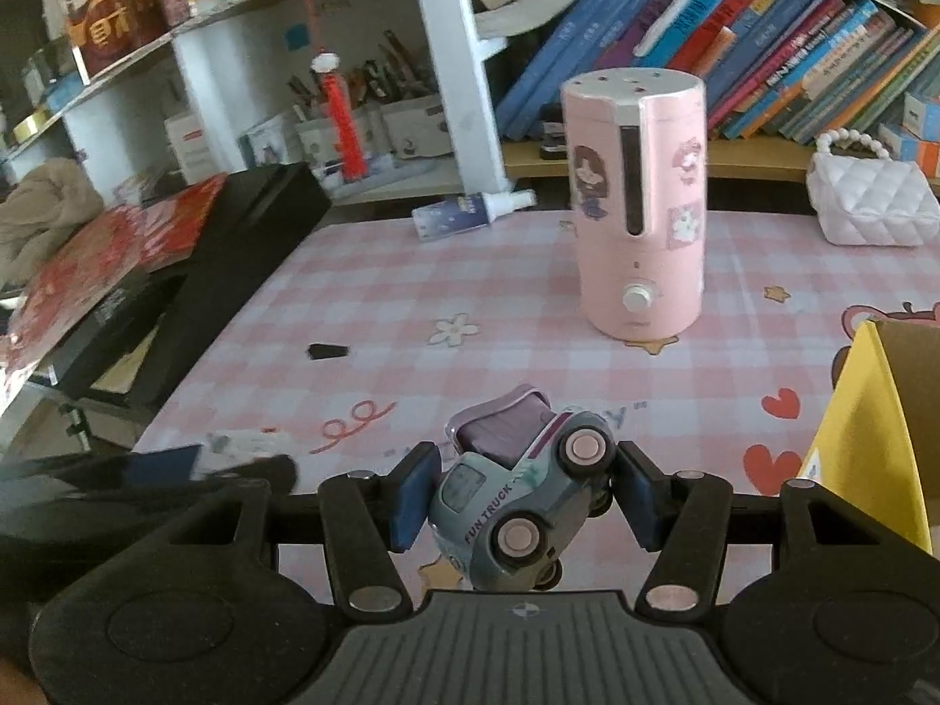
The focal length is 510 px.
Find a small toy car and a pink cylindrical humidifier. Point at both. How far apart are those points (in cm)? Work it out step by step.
Small toy car: at (527, 479), depth ≈ 11.2 cm
Pink cylindrical humidifier: at (636, 125), depth ≈ 23.3 cm
Offset in the image plane ≈ 14.7 cm
Depth offset = 23.3 - 11.2 = 12.1 cm
Total distance = √(offset in the image plane² + depth offset²) = √(14.7² + 12.1²) = 19.0 cm
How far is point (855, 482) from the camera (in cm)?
14.2
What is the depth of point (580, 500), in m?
0.11
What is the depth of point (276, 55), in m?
0.68
